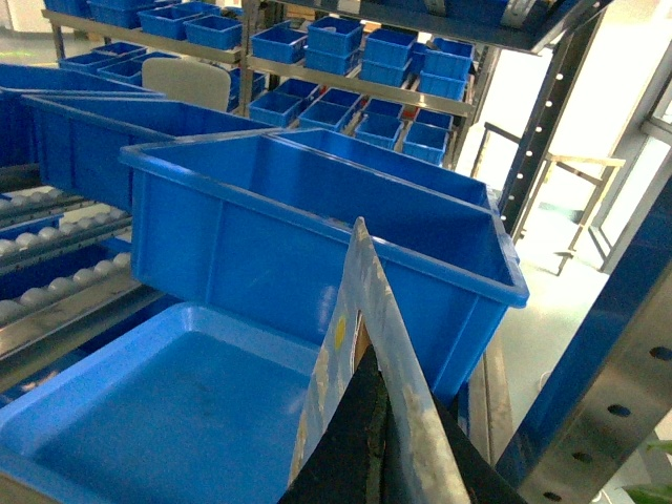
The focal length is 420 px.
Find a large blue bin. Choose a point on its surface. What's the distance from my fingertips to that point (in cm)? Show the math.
Where the fingertips would meet: at (384, 353), depth: about 10.1 cm
Large blue bin: at (442, 282), depth: about 42.4 cm
Forward = object depth - fingertip depth = 42.4 - 10.1 = 32.3 cm
Right of the fingertips: about 8.7 cm
Down from the fingertips: about 0.2 cm
Total distance = sqrt(forward^2 + right^2 + down^2) = sqrt(32.3^2 + 8.7^2 + 0.2^2) = 33.5 cm
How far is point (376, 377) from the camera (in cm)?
8.0
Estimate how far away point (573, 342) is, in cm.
31.9
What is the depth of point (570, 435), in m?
0.284
